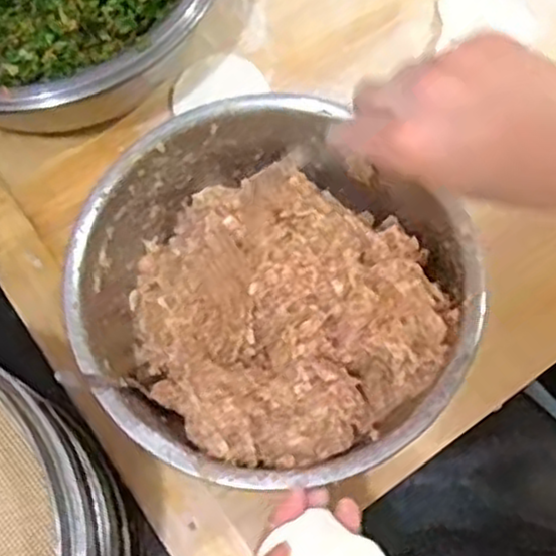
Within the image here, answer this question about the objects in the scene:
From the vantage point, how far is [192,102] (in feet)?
2.09

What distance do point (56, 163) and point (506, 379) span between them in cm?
38.8

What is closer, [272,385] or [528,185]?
[528,185]

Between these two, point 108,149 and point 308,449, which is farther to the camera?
point 108,149

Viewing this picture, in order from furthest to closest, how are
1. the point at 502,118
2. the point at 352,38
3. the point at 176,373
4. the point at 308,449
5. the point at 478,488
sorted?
the point at 352,38 → the point at 478,488 → the point at 176,373 → the point at 308,449 → the point at 502,118

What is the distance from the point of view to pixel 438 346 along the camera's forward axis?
493mm

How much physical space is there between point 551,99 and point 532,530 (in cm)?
33.8

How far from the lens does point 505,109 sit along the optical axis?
0.33 metres

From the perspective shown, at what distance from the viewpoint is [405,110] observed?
34.7cm

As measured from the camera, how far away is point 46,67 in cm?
58.5

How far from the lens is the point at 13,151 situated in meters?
0.63

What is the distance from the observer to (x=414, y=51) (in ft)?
2.16

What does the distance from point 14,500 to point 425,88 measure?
28.5 centimetres

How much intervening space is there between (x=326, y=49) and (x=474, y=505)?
390mm

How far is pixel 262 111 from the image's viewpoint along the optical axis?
53.6cm

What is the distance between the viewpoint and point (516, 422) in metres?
0.63

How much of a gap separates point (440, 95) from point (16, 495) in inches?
11.24

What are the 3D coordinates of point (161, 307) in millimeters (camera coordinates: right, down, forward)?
(-83, 21, 545)

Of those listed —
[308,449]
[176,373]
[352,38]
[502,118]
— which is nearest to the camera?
[502,118]

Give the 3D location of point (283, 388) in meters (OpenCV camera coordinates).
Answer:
(0.003, 0.067, 0.470)

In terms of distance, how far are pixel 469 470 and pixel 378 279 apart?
8.39 inches

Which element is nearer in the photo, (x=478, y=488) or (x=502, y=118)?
(x=502, y=118)

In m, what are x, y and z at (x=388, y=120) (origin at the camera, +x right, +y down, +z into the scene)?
(0.050, -0.072, 0.354)
